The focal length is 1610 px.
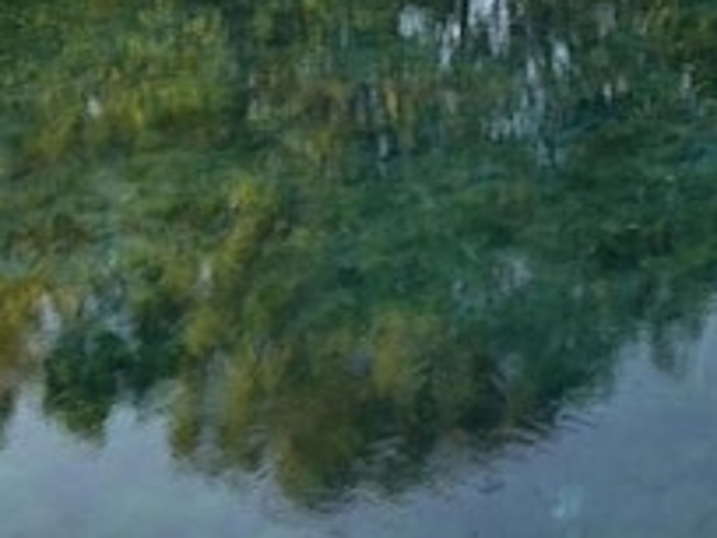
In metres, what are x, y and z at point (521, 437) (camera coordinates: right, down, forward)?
(0.72, 0.75, 7.17)

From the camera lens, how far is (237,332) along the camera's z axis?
8.30 meters

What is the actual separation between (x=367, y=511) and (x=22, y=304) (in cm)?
280

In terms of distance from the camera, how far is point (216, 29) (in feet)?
43.4

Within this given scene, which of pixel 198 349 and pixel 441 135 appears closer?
pixel 198 349

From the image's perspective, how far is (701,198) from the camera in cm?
953

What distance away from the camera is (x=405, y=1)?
13785 millimetres

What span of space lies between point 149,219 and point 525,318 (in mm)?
2519

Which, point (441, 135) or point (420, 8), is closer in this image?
point (441, 135)

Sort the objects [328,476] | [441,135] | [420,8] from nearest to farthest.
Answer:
[328,476] → [441,135] → [420,8]

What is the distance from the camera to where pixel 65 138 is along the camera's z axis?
11.0 m

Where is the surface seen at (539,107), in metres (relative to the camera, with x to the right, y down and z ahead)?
(1.25, -1.13, 11.22)

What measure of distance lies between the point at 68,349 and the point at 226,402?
104 centimetres

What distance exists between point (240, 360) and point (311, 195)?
6.84 ft

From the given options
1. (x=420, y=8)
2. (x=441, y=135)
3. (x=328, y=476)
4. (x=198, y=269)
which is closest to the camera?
(x=328, y=476)

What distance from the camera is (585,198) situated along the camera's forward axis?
9.63 m

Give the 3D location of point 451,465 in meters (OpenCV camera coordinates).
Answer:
(0.40, 0.84, 6.97)

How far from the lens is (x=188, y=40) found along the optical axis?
13.0 metres

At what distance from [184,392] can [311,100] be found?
4.14 m

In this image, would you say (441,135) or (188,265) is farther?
(441,135)

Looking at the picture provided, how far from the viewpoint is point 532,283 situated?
8.61 meters

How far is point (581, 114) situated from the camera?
11046 mm

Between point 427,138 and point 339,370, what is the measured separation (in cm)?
328
